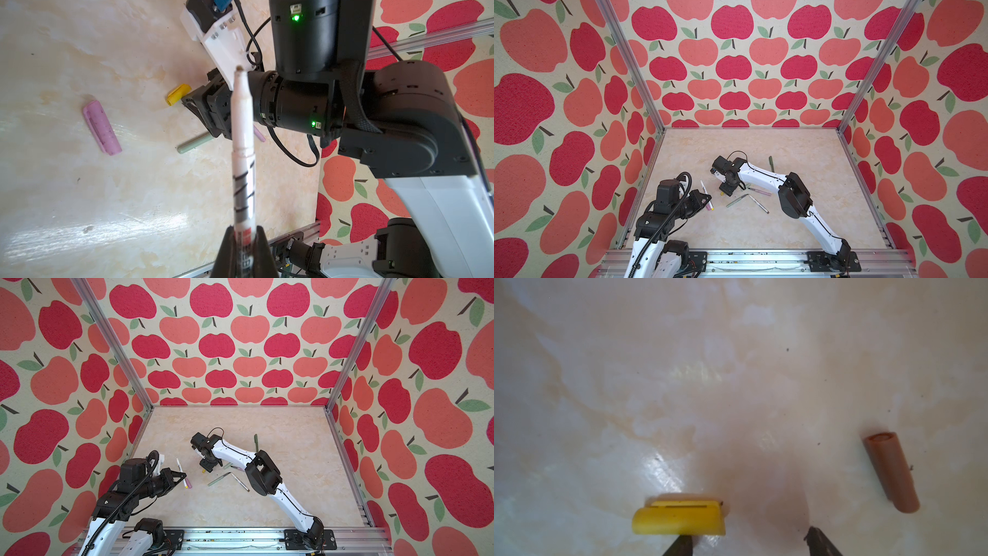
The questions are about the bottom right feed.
the yellow cap at (678,518) separation from fingertips - 4cm
